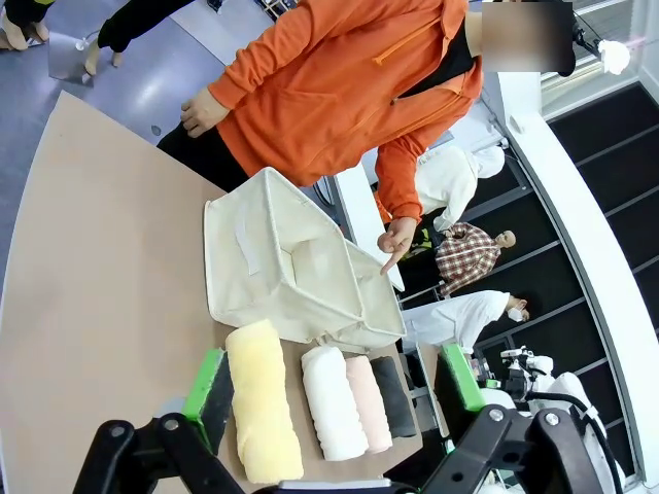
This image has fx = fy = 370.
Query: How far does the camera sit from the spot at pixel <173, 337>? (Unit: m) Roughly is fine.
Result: Maybe 0.44m.
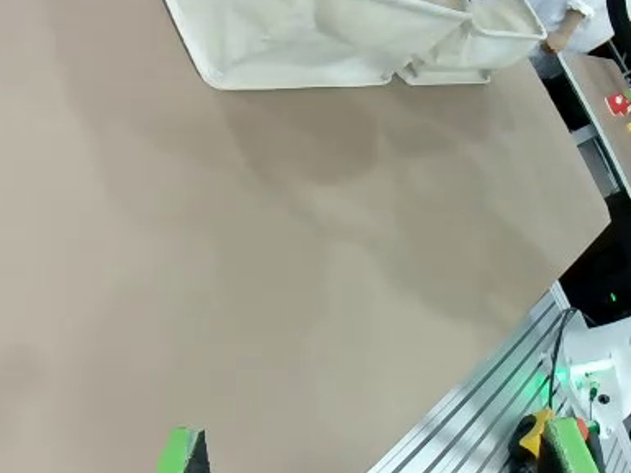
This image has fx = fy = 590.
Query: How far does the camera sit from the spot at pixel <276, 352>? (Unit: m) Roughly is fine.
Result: Maybe 0.41m.
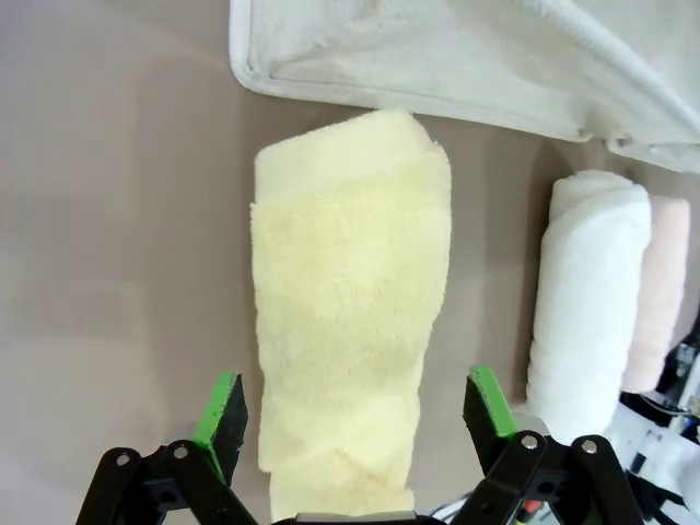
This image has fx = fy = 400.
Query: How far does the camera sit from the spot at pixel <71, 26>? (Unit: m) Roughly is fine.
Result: Maybe 0.12m.
